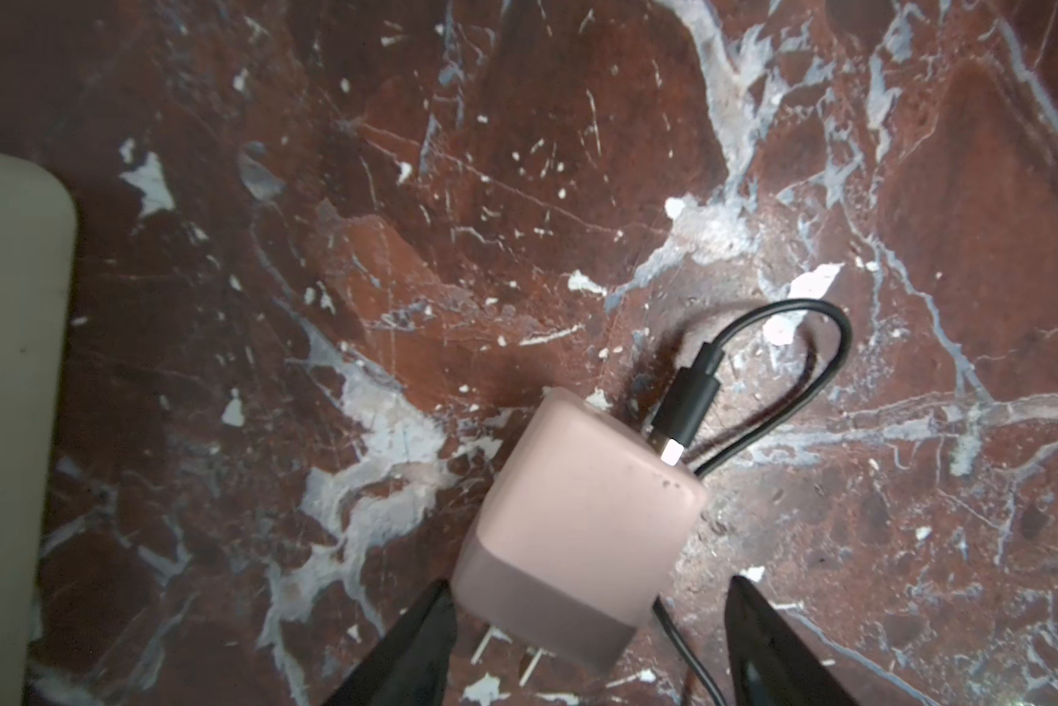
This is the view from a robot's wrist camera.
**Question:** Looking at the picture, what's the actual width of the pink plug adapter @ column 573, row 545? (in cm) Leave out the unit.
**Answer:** 4.3

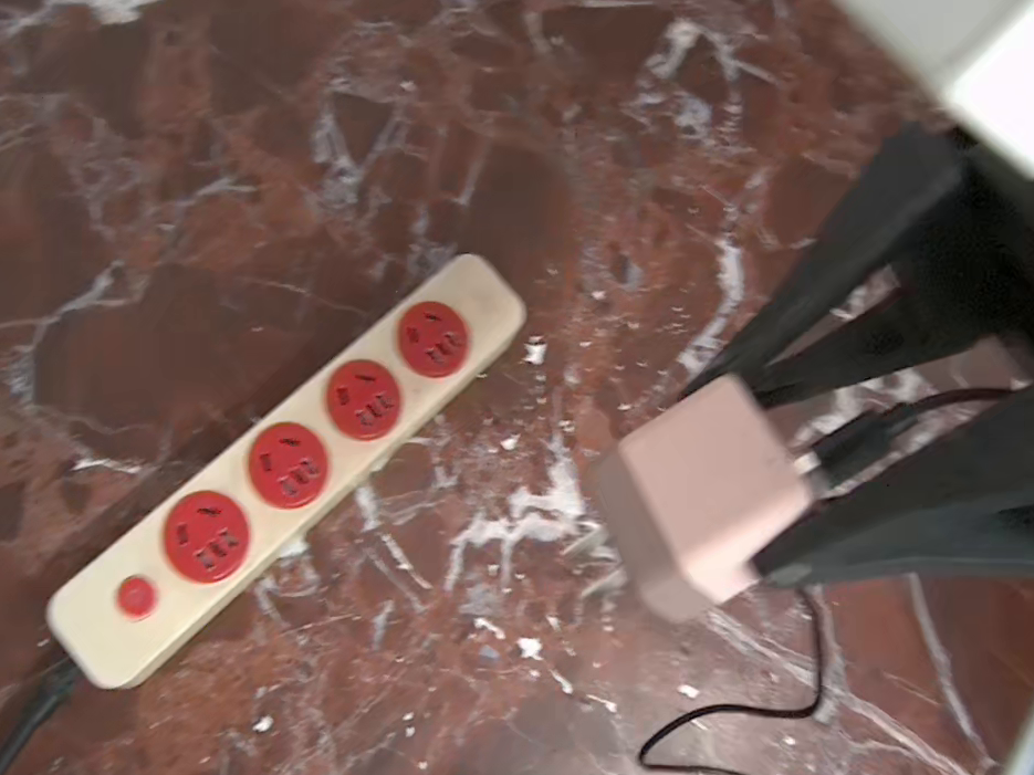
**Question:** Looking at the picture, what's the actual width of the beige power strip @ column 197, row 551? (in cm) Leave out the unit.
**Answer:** 4.8

